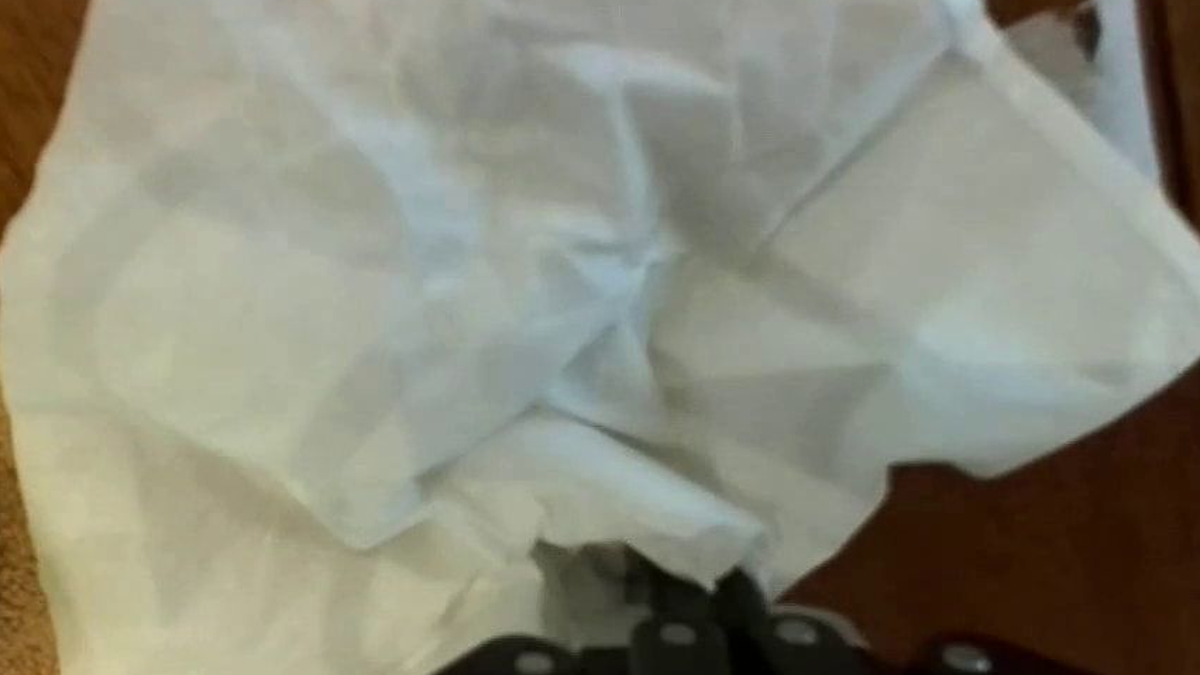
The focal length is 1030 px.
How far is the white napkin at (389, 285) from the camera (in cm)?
13.4
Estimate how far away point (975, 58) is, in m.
0.127
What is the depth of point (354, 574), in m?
0.148
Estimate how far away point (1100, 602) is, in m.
0.175
